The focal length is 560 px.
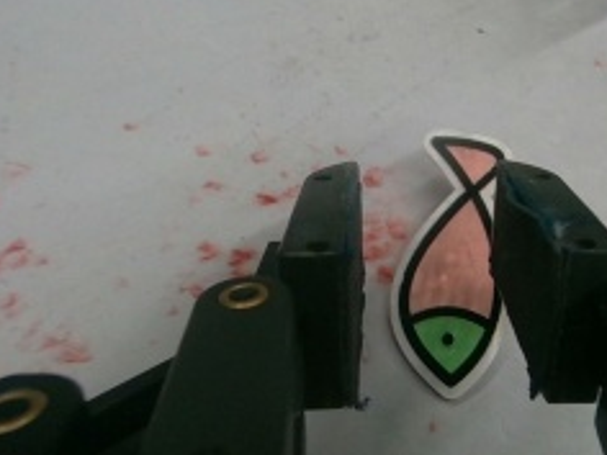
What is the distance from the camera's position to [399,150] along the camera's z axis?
134mm

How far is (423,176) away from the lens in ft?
0.43

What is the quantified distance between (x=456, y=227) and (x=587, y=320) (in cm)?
5.3

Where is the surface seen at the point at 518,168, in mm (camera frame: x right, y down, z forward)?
(39, -11, 98)

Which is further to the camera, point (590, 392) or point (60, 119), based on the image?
point (60, 119)

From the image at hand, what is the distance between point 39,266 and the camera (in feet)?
0.39

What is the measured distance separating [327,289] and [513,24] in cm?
12.3

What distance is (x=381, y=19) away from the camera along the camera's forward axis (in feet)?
0.52

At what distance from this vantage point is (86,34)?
150mm

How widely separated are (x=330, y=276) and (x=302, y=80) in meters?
0.08

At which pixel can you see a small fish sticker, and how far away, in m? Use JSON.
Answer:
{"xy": [448, 276], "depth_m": 0.116}

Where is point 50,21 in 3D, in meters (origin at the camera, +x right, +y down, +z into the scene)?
(-0.061, -0.051, 0.152)

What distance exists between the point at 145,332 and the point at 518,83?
11.3 centimetres

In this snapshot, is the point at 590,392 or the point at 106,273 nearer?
the point at 590,392

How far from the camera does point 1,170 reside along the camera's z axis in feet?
0.42

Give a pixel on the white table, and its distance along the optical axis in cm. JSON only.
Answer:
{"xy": [86, 68], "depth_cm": 14.4}

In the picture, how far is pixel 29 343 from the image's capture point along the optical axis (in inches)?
4.30

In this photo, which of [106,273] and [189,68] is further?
[189,68]

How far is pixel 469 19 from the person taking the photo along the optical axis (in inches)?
6.30
